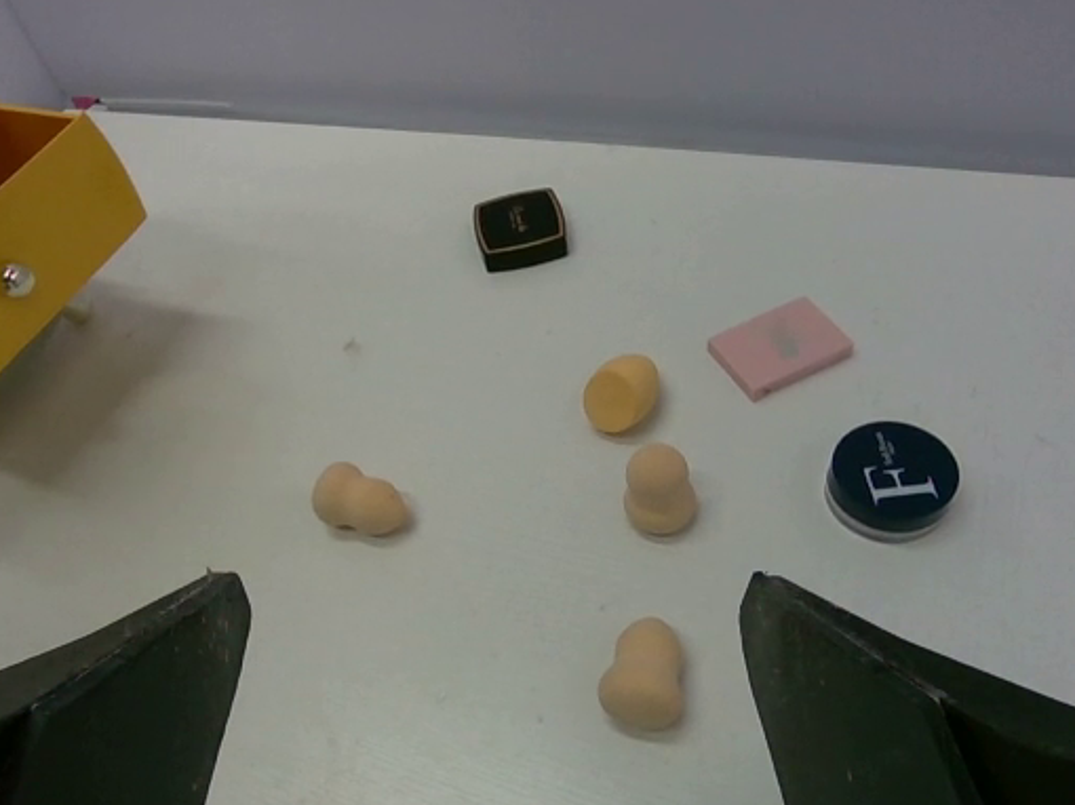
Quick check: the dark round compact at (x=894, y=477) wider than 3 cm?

yes

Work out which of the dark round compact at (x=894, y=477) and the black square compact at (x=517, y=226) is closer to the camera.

dark round compact

